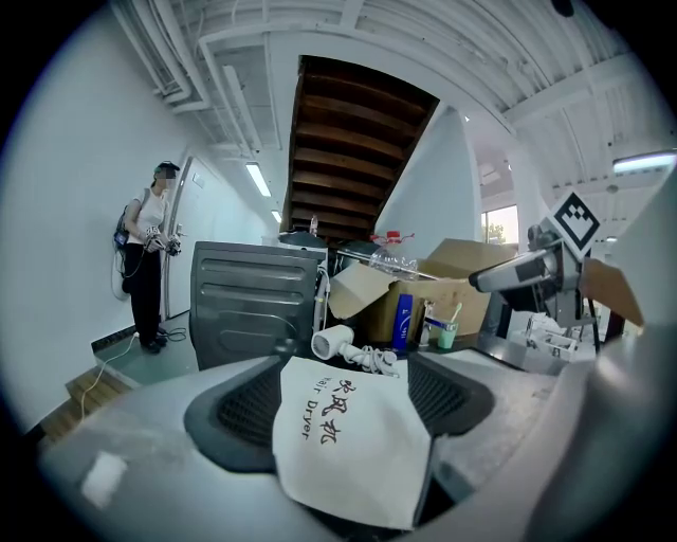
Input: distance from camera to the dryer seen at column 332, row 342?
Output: Around 374 mm.
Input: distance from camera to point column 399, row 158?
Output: Around 1448 mm.
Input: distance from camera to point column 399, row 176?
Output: Around 1623 mm.
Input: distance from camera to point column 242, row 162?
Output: Around 1967 mm.
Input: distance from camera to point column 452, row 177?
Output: Around 1038 mm.
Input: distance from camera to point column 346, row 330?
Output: Around 439 mm.
